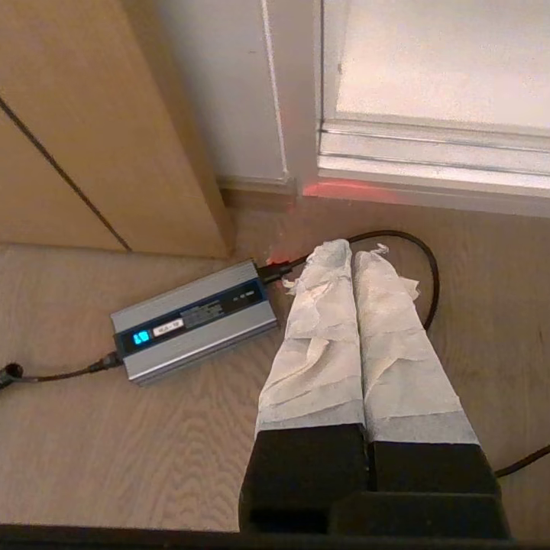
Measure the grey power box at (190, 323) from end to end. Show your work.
Real size ≈ 22.3 cm
Opposite edges: (118, 353), (267, 293)
Apparent size = √((267 - 118)² + (353 - 293)²) = 161 px
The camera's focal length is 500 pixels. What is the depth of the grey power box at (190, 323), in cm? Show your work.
Distance = focal length × real size / apparent size = 500 × 22.3 / 161 = 69.3 cm
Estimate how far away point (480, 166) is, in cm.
75.8
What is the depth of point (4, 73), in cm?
42.6
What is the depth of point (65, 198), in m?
0.631
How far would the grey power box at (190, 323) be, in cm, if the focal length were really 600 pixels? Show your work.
Distance = focal length × real size / apparent size = 600 × 22.3 / 161 = 83.1 cm
